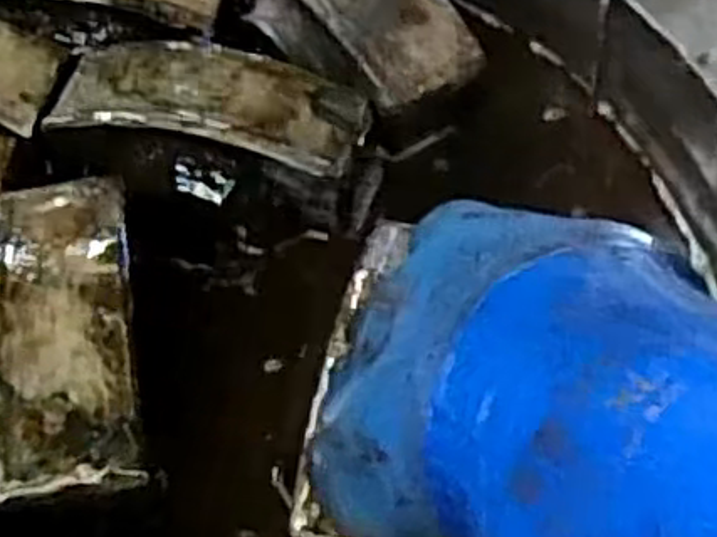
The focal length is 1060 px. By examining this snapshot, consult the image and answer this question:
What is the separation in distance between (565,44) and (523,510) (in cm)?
44.4

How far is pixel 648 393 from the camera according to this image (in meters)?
0.188

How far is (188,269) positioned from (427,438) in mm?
293

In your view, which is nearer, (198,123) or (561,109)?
(198,123)

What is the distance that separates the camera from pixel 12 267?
456mm

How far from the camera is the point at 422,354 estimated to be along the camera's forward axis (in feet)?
0.855

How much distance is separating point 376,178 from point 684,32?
2.252 ft

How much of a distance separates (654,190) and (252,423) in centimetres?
24.3

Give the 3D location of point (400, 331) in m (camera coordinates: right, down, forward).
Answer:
(0.011, 0.016, 0.278)

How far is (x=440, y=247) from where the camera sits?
28.5cm

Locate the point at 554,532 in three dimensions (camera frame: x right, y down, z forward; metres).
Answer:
(0.035, 0.048, 0.199)

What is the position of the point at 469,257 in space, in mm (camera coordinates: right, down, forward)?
(28, -3, 271)

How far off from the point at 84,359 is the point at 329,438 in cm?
16.6

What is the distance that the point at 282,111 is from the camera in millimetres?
514

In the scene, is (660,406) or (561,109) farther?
(561,109)

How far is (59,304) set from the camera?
17.28 inches

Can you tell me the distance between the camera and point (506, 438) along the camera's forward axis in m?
0.217

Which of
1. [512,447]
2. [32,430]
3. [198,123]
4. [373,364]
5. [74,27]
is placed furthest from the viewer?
[74,27]

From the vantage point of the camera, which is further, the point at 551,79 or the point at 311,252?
the point at 551,79

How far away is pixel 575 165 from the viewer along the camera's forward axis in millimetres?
574

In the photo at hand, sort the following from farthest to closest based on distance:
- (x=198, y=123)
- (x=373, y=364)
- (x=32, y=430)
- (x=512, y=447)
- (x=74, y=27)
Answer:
(x=74, y=27) → (x=198, y=123) → (x=32, y=430) → (x=373, y=364) → (x=512, y=447)

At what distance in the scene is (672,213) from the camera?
54.8cm

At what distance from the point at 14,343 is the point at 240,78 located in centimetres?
17.5
